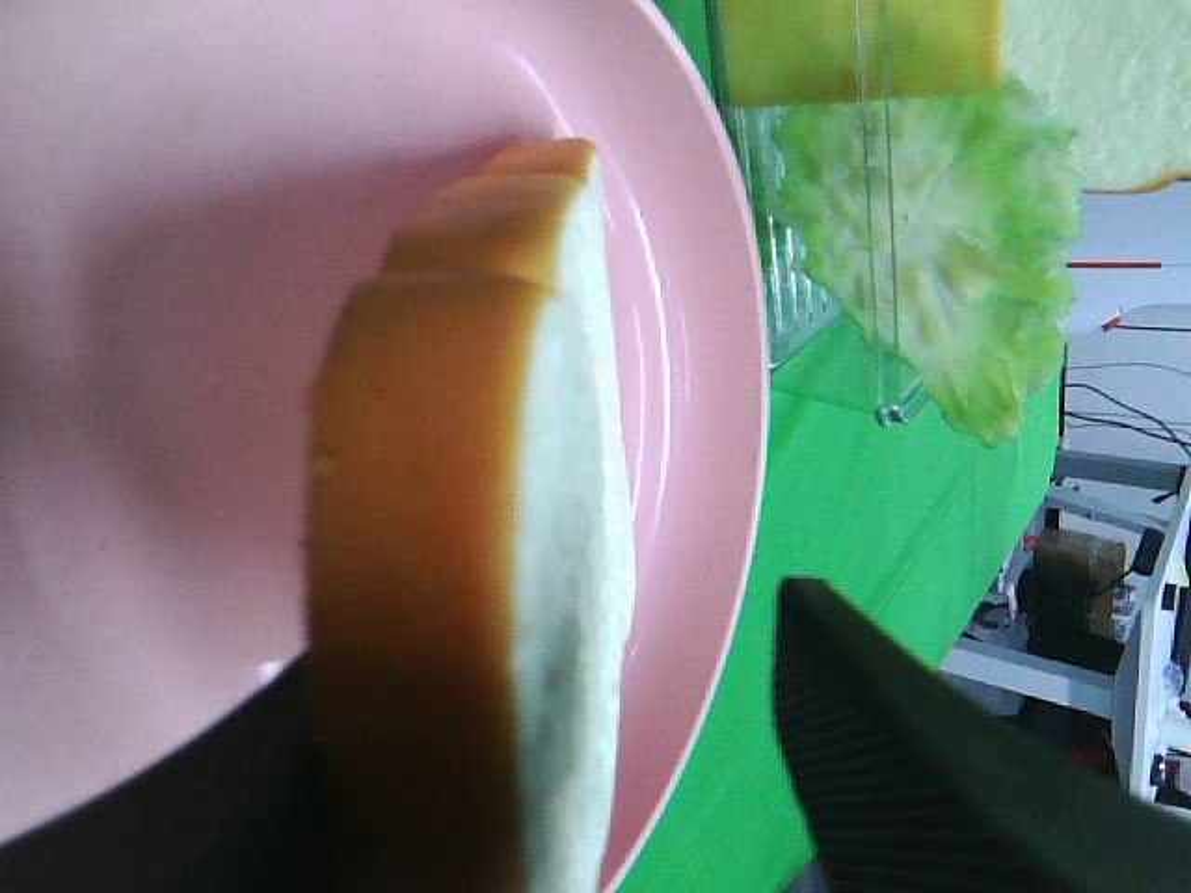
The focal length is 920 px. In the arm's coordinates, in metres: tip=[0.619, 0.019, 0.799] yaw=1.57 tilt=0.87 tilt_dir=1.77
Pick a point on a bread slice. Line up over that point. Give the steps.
Bread slice: pixel (1106, 64)
Where the gripper would land: (311, 532)
Error right in the image ≈ 0.255 m
Error up in the image ≈ 0.104 m
Image right, in the arm's axes = (cos(yaw), sin(yaw)) = (cos(1.57), sin(1.57)) = (0.001, 1.000)
Image up, in the arm's axes = (-sin(yaw), cos(yaw)) = (-1.000, 0.001)
Move = error right × image right + error up × image up = 0.255 × (0.001, 1.000) + 0.104 × (-1.000, 0.001) = (-0.104, 0.255) m
Goal = tip + move = (0.619, 0.019) + (-0.104, 0.255) = (0.515, 0.274) m
Length of the move = √((-0.104)² + 0.255²) = 0.275 m
Lined up before moving (within 0.02 m)? 0.275 ≥ 0.02, so no
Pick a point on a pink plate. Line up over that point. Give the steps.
Pink plate: pixel (213, 159)
Where the gripper would land: (311, 532)
Error right in the image ≈ -0.014 m
Error up in the image ≈ 0.062 m
Image right, in the arm's axes = (cos(yaw), sin(yaw)) = (cos(1.57), sin(1.57)) = (0.001, 1.000)
Image up, in the arm's axes = (-sin(yaw), cos(yaw)) = (-1.000, 0.001)
Move = error right × image right + error up × image up = -0.014 × (0.001, 1.000) + 0.062 × (-1.000, 0.001) = (-0.062, -0.014) m
Goal = tip + move = (0.619, 0.019) + (-0.062, -0.014) = (0.557, 0.005) m
Length of the move = √((-0.062)² + (-0.014)²) = 0.064 m
Lined up before moving (within 0.02 m)? 0.064 ≥ 0.02, so no
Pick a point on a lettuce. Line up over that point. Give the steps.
Lettuce: pixel (987, 181)
Where the gripper would land: (311, 532)
Error right in the image ≈ 0.140 m
Error up in the image ≈ 0.064 m
Image right, in the arm's axes = (cos(yaw), sin(yaw)) = (cos(1.57), sin(1.57)) = (0.001, 1.000)
Image up, in the arm's axes = (-sin(yaw), cos(yaw)) = (-1.000, 0.001)
Move = error right × image right + error up × image up = 0.140 × (0.001, 1.000) + 0.064 × (-1.000, 0.001) = (-0.064, 0.140) m
Goal = tip + move = (0.619, 0.019) + (-0.064, 0.140) = (0.555, 0.159) m
Length of the move = √((-0.064)² + 0.140²) = 0.154 m
Lined up before moving (within 0.02 m)? 0.154 ≥ 0.02, so no
